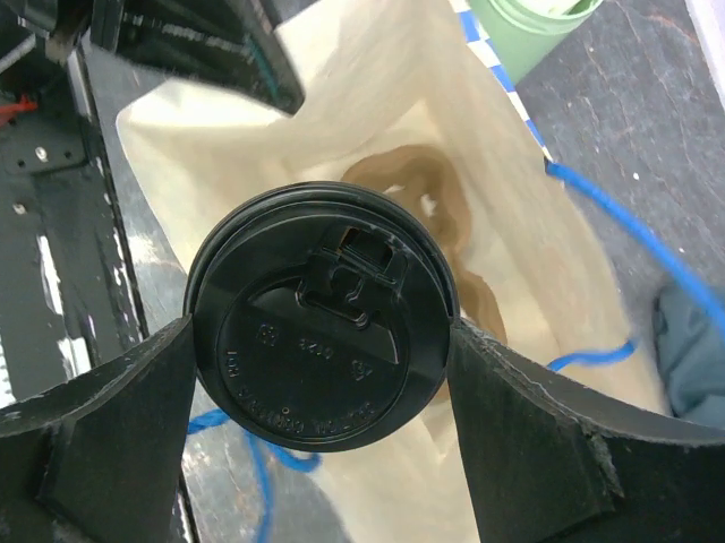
What's the camera depth reading for pixel (503, 376)? In m, please. Digits only.
0.101
Looking at this photo, what's the depth of pixel (192, 508)? In m, please. Digits only.
0.420
Is it pixel (108, 169) or pixel (437, 360) that's closer to the camera?
pixel (437, 360)
Is the distance from the camera to pixel (96, 403) greater than the distance to pixel (663, 378)?
No
Check: pixel (250, 131) nearer than 0.11 m to camera?
No
Pixel (96, 403) and pixel (108, 169): distance? In m, please. Digits only.
0.432
Taking depth into account, what's the distance between pixel (250, 131) and pixel (192, 508)? In m, please. Digits only.
0.347
